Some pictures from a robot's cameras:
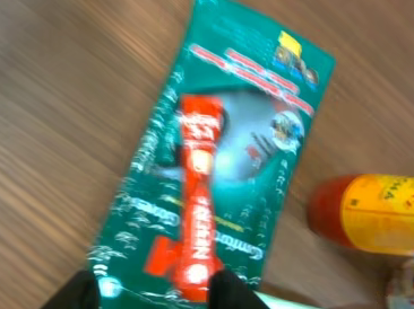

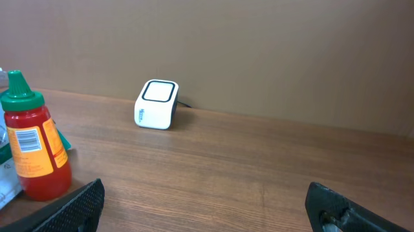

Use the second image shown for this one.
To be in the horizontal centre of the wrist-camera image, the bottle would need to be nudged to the right.
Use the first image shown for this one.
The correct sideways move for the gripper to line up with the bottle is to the right.
